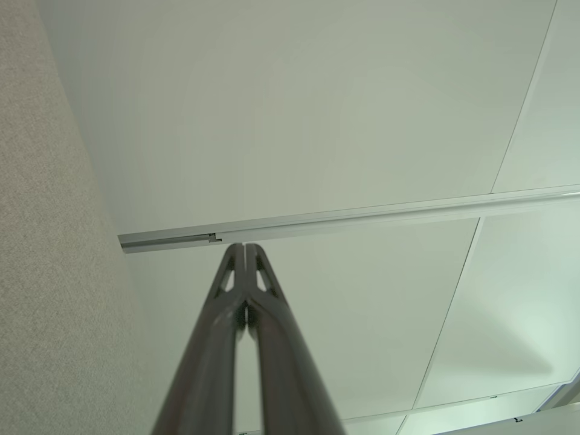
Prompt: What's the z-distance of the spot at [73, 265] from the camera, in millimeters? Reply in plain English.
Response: The spot at [73, 265] has a depth from the camera of 251 millimeters.

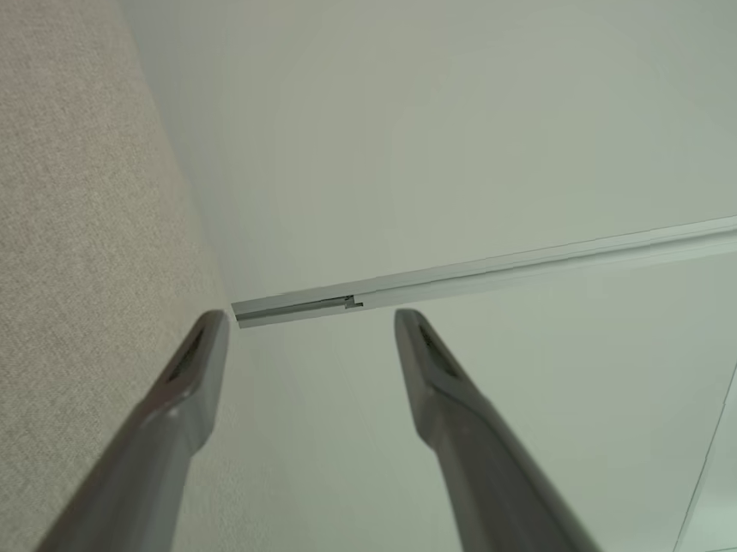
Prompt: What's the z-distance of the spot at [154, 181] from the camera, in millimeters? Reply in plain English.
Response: The spot at [154, 181] has a depth from the camera of 305 millimeters.

